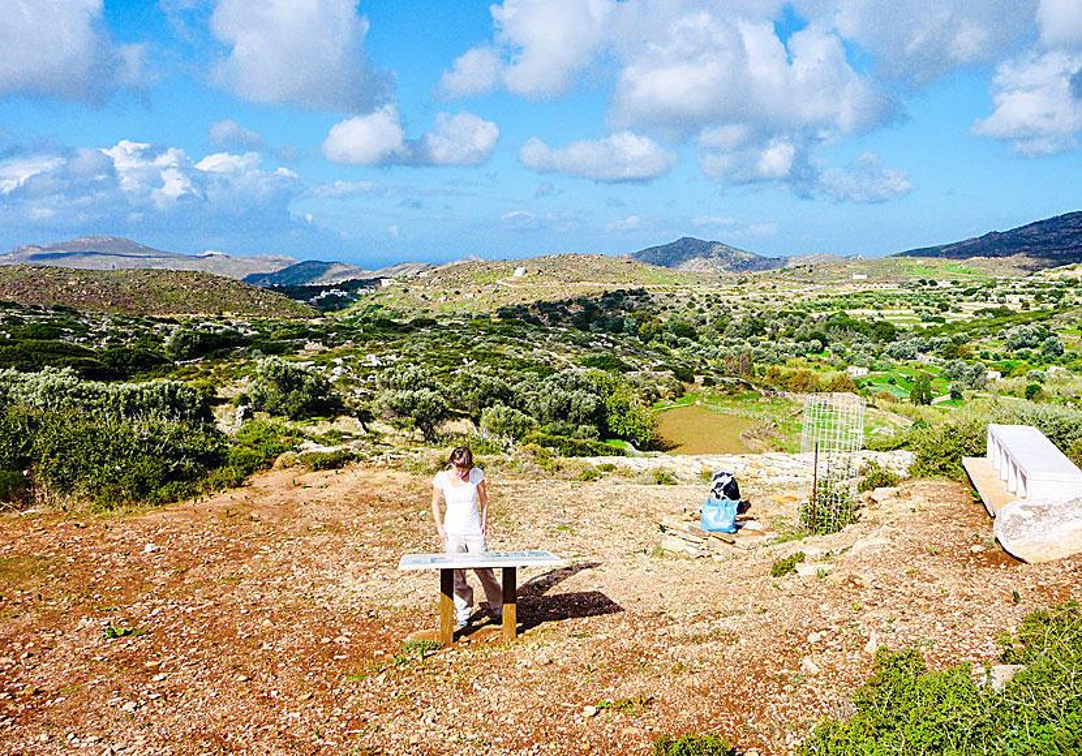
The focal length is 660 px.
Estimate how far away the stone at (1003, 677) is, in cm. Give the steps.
Edge pixels: (980, 669), (1025, 669)
Physical size ≈ 27.4 cm
Size in pixels = 1025 − 980 = 45 px
Distance = focal length × physical size ÷ size in pixels = 660 × 27.4 ÷ 45 = 401.9 cm
